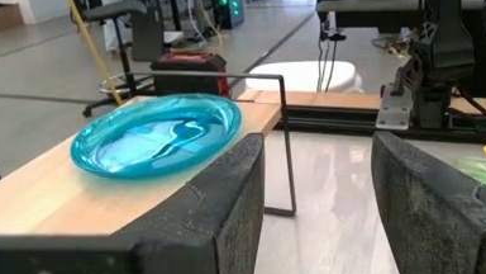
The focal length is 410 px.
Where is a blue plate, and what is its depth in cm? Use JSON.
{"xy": [161, 133], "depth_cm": 39.1}
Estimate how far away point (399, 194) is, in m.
0.09
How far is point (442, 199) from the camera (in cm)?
6.8
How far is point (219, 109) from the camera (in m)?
0.41
